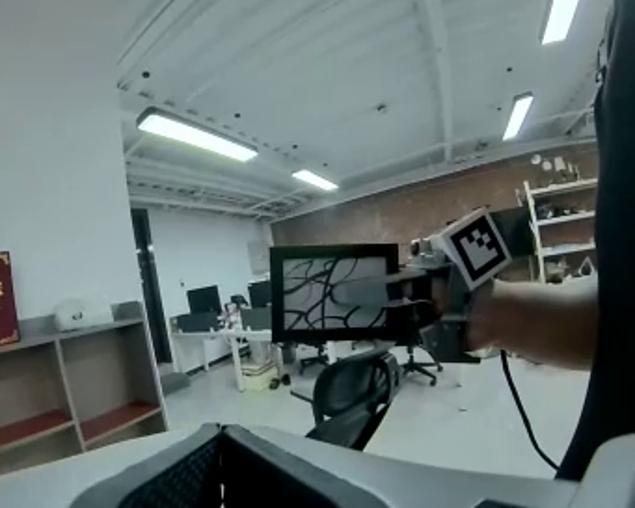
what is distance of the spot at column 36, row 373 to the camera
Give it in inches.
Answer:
Estimated at 17.2 inches.
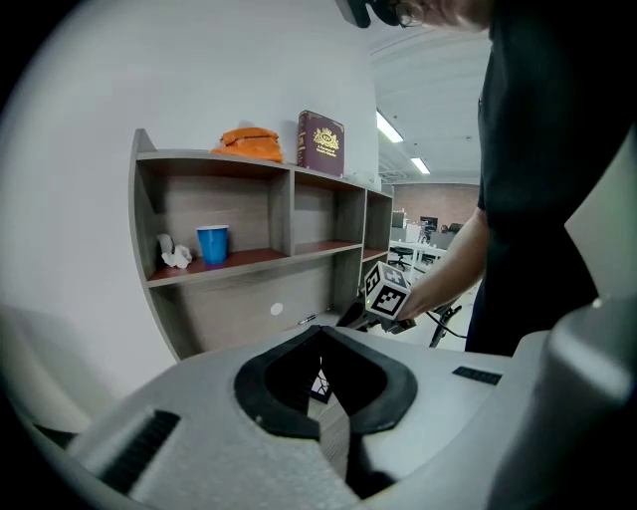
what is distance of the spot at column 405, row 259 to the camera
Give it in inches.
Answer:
Estimated at 148.1 inches.
